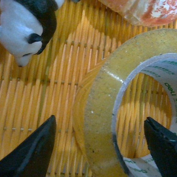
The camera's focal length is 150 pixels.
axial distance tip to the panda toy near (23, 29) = 0.4 inches.
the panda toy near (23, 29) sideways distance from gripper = Left by 1.7 inches.
